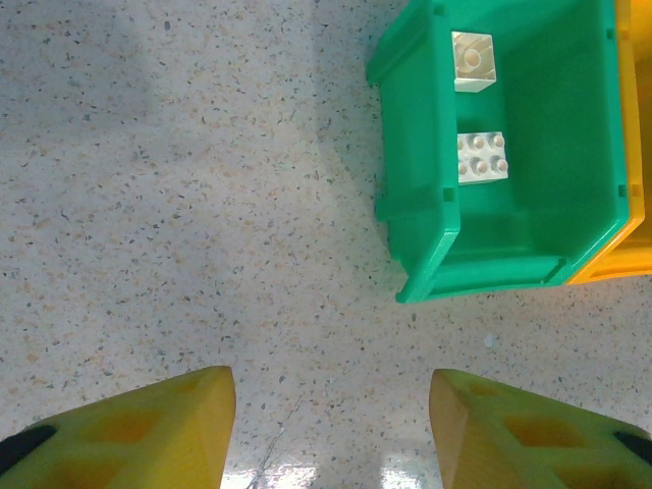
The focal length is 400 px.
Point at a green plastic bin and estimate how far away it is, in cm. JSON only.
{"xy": [526, 229], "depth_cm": 27.9}
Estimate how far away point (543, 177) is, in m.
0.269
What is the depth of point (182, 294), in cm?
22.3
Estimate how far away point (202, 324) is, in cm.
22.5
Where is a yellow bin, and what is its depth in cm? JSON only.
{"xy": [626, 255], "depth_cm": 26.5}
